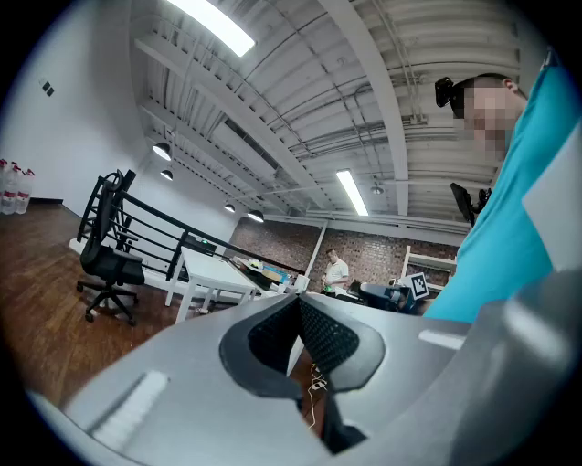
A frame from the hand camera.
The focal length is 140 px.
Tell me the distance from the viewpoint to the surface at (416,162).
1.57 metres
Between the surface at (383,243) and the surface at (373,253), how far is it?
0.33 metres
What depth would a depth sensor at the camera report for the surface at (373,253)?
2.80 metres
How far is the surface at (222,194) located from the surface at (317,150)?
4.13 metres
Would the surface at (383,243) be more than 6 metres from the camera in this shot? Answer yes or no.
No
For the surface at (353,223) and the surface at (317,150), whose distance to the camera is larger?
The surface at (353,223)
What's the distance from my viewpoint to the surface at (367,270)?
2.72 metres
